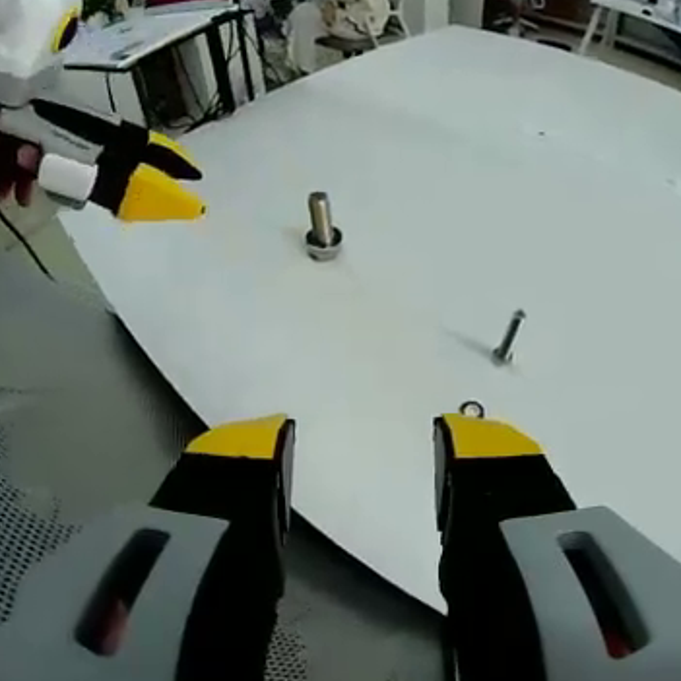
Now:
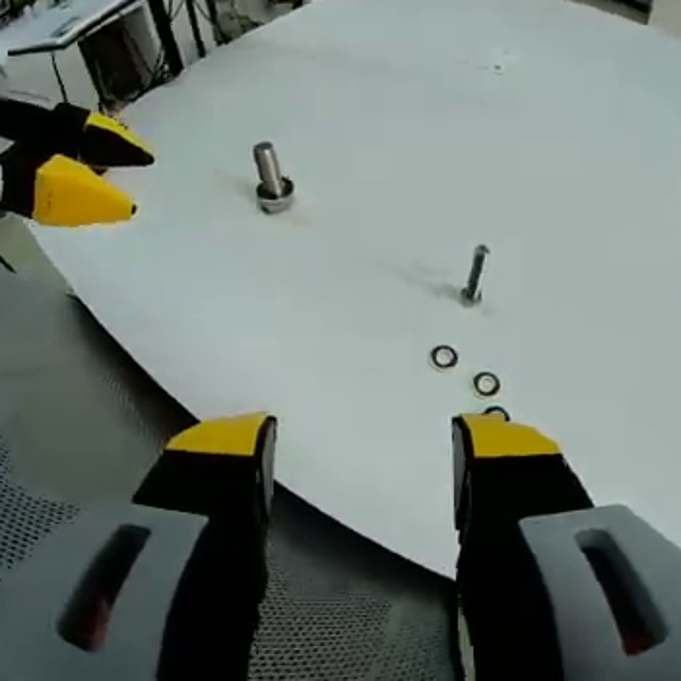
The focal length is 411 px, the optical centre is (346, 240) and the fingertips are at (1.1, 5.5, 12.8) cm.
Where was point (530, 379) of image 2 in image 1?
[553, 438]
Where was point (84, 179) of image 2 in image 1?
[165, 185]
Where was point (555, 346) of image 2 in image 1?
[579, 408]
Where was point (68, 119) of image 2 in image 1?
[135, 136]
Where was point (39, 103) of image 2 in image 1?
[106, 118]
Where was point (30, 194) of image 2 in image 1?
[120, 193]
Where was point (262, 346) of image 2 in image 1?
[300, 386]
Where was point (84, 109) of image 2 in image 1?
[144, 129]
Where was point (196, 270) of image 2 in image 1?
[242, 307]
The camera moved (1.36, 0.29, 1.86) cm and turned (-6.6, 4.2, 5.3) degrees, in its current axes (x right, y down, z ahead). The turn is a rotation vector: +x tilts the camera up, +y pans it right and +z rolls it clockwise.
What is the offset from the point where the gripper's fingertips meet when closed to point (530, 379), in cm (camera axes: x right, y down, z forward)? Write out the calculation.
In image 1: (553, 438)
Lens distortion: too large to triangulate
Depth: about 25.2 cm
Right of the camera: about 12.7 cm
Down from the camera: about 9.6 cm
Offset = (right, down, depth) - fingertips = (12.7, 9.6, 25.2) - (1.1, 5.5, 12.8) = (11.6, 4.1, 12.4) cm
Between the fingers? no
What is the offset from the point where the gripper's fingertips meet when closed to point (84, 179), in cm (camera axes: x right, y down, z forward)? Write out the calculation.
In image 1: (165, 185)
Lens distortion: too large to triangulate
Depth: about 15.2 cm
Right of the camera: about -11.5 cm
Down from the camera: about -2.7 cm
Offset = (right, down, depth) - fingertips = (-11.5, -2.7, 15.2) - (1.1, 5.5, 12.8) = (-12.6, -8.2, 2.4) cm
Between the fingers? no
